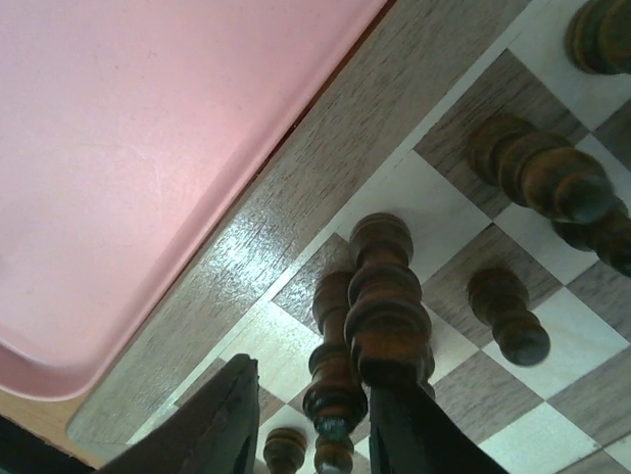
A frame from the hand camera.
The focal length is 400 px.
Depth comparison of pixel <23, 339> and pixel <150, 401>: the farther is pixel <23, 339>.
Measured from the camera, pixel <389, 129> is 0.101 m away.
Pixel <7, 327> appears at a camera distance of 0.169 m.
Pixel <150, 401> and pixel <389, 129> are 0.129 m apart.
